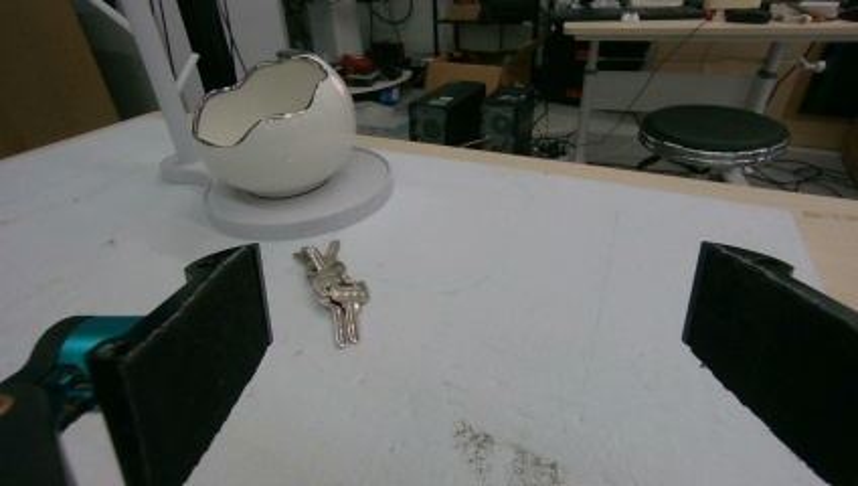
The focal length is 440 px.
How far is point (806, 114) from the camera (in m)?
1.948
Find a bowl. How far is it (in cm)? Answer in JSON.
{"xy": [276, 126], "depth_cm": 31.7}
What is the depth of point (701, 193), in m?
0.393
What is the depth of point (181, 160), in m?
0.448
